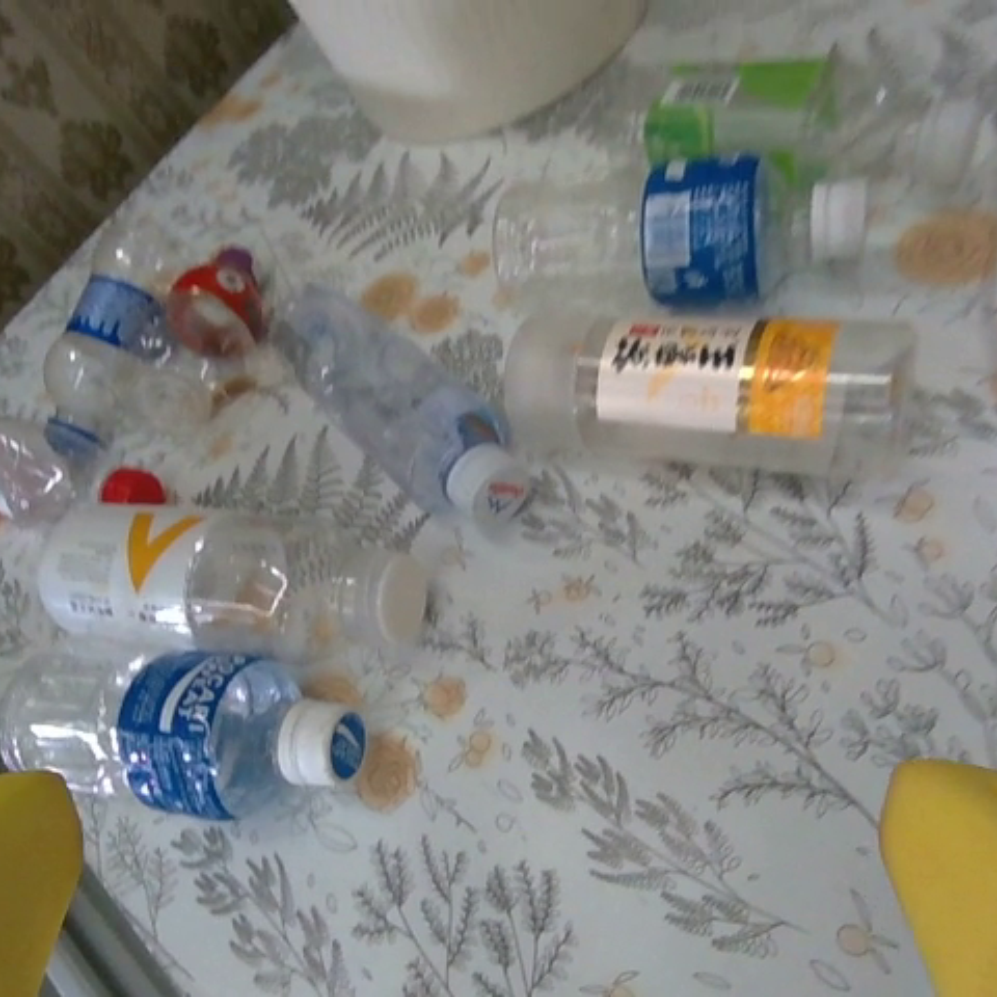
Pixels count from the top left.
Were the red cap at column 129, row 487 moved across to the gripper's other side, would it appear right of the gripper in the image?
Yes
If the items were numbered upward starting from the bottom of the picture, which of the red cap at column 129, row 487 or the blue-labelled bottle at column 196, row 732 gets the larger number?
The red cap
